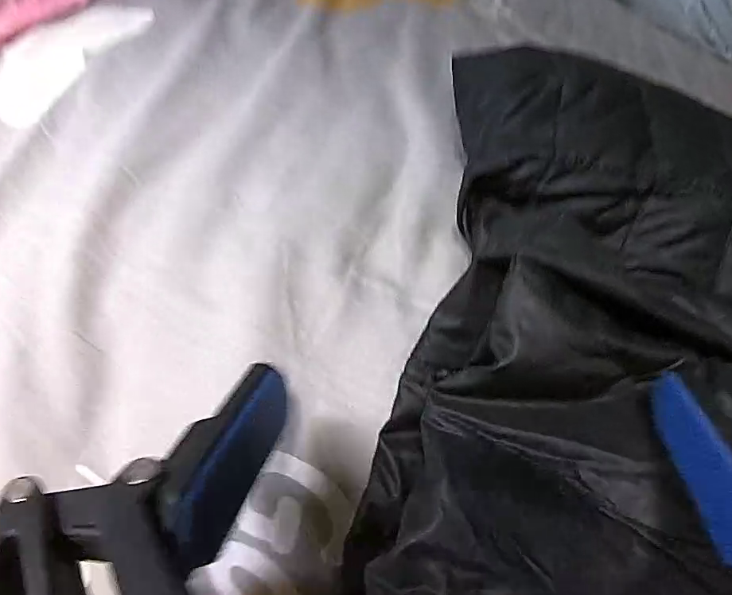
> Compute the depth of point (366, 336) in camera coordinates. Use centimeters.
15.8 cm
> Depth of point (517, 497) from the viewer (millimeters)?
98 mm
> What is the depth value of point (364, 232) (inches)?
7.2 in
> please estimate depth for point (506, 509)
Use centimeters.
9.6 cm
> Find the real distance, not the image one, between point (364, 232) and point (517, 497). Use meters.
0.115 m
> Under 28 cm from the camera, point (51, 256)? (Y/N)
Y
